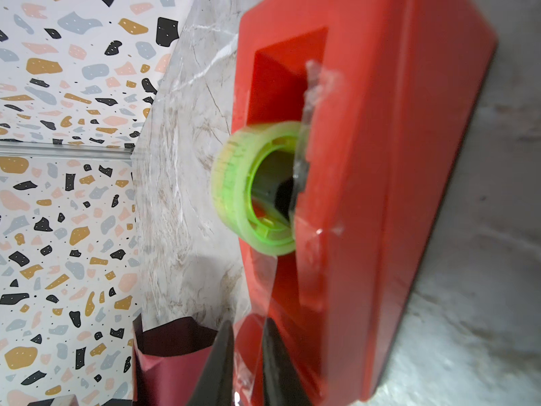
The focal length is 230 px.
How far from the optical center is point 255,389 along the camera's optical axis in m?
0.089

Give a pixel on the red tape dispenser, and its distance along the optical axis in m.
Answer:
(385,176), 0.064 m

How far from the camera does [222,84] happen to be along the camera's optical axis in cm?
22.8

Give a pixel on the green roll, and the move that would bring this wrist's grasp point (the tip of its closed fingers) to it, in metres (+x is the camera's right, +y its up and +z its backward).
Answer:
(244, 183), offset (0.003, 0.055, 0.029)

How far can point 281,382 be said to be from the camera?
6.4 centimetres

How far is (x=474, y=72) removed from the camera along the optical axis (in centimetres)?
7.7

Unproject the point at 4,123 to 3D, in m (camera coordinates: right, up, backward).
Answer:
(-0.652, 0.183, -0.492)

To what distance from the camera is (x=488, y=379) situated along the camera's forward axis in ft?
0.294

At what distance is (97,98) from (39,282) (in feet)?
1.729

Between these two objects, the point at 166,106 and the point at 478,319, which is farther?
the point at 166,106

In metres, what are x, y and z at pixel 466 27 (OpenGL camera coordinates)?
(0.050, 0.043, -0.064)

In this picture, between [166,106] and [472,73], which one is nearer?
[472,73]

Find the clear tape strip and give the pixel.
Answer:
(256, 291)

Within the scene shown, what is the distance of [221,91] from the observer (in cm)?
23.0

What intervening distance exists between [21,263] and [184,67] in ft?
2.369

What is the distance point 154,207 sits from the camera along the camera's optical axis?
48.6 cm

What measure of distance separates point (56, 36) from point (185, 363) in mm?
482

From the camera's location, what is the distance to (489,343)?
0.290ft

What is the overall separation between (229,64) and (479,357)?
0.247 m
